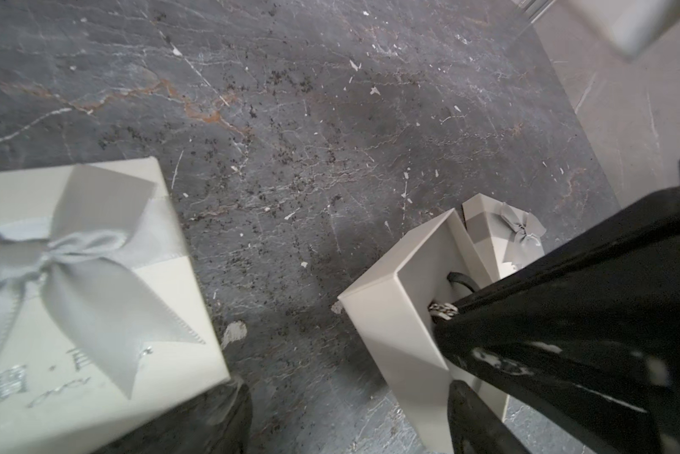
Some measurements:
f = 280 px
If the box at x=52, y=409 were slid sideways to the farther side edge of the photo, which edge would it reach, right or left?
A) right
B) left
A) right
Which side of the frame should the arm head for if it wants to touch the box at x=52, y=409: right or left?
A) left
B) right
A) left
